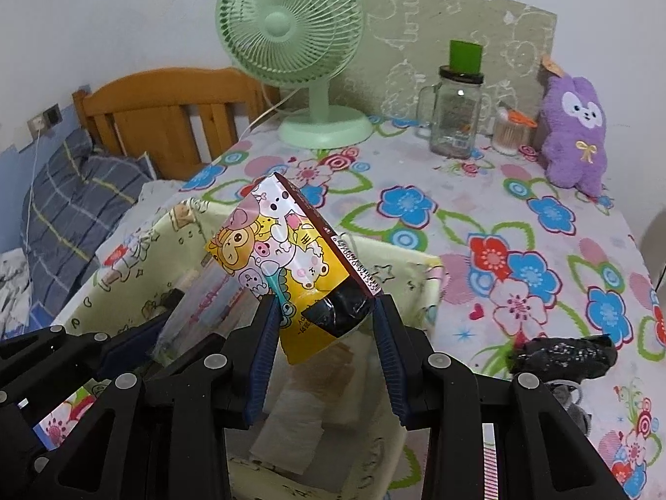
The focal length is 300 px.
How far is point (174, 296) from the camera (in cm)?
19.6
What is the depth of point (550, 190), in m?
0.386
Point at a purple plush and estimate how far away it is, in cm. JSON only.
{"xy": [574, 136], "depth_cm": 35.6}
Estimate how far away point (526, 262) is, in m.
0.283
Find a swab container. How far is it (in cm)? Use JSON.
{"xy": [508, 133], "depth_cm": 44.7}
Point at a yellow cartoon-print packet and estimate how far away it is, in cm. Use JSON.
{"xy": [280, 254], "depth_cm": 12.7}
